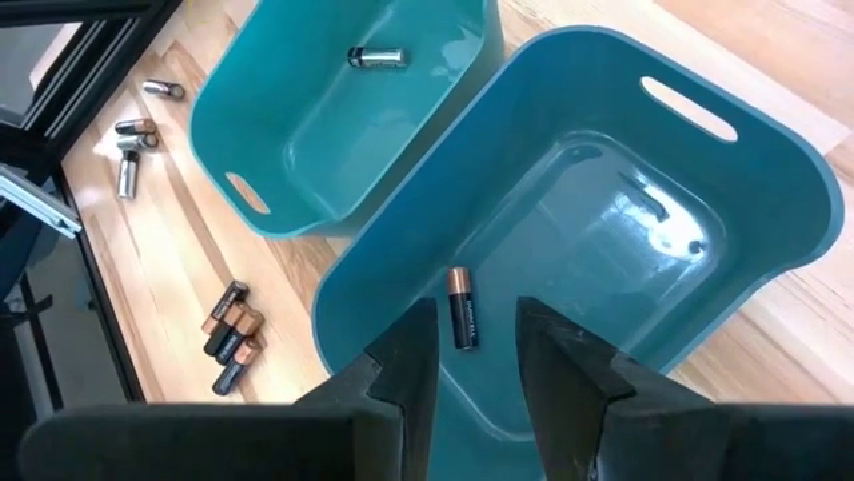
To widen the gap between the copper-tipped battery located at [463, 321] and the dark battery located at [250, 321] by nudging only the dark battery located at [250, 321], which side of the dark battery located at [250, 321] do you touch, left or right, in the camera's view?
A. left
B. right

B. right

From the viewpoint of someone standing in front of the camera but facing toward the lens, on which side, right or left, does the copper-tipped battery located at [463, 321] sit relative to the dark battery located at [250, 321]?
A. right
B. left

B. left

